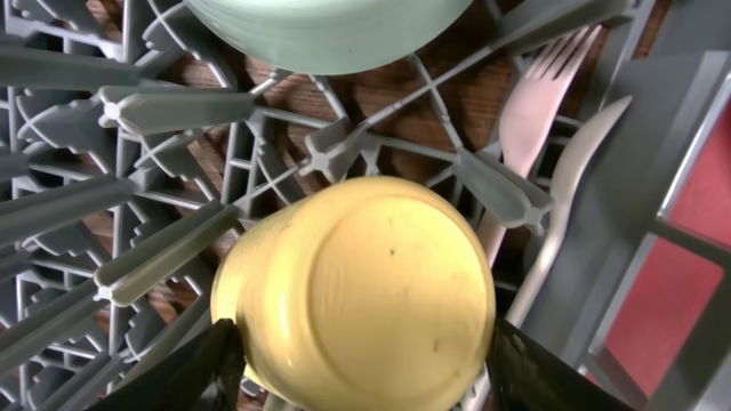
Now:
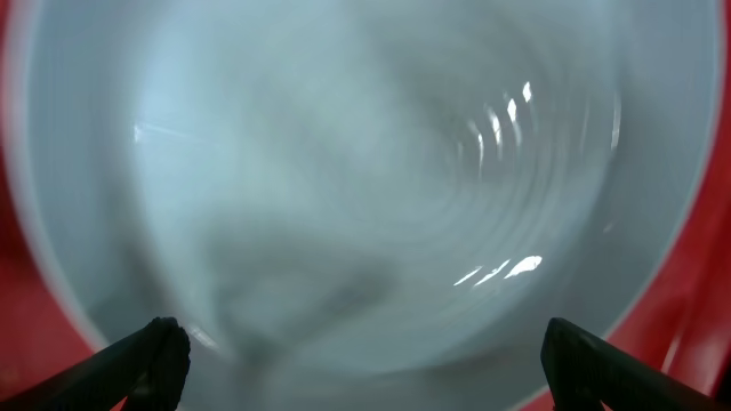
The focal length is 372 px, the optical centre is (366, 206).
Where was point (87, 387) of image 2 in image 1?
on the gripper
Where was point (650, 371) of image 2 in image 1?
on the gripper
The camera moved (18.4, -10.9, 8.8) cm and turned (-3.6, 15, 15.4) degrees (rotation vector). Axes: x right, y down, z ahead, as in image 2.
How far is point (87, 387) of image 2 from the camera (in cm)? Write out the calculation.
Match in image 1: it moves with the camera, so can't triangulate
Depth by eye ≈ 6.3 cm
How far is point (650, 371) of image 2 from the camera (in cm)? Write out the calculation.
Match in image 1: it moves with the camera, so can't triangulate
Depth by eye ≈ 6.5 cm
